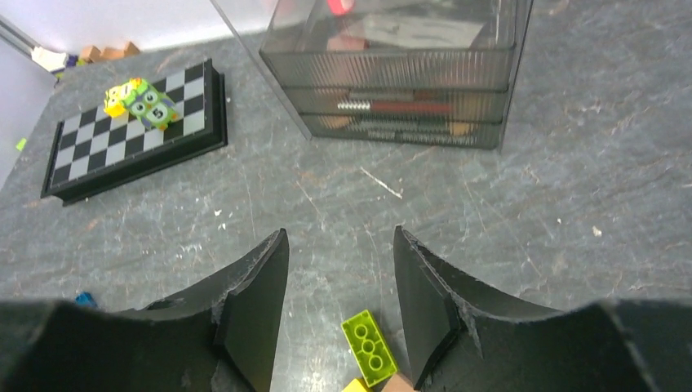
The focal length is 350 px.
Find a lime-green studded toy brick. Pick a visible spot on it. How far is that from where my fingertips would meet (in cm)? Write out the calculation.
Where the fingertips would meet: at (340, 237), depth ≈ 15.0 cm
Lime-green studded toy brick: at (378, 367), depth ≈ 33.8 cm
Forward = object depth − fingertip depth = 33.8 − 15.0 = 18.8 cm
Right of the fingertips ≈ 3.4 cm
Down from the fingertips ≈ 14.7 cm
Straight-line distance = √(forward² + right² + down²) = √(18.8² + 3.4² + 14.7²) = 24.1 cm
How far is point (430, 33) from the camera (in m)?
0.41
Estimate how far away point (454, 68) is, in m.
0.31
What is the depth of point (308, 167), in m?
0.48
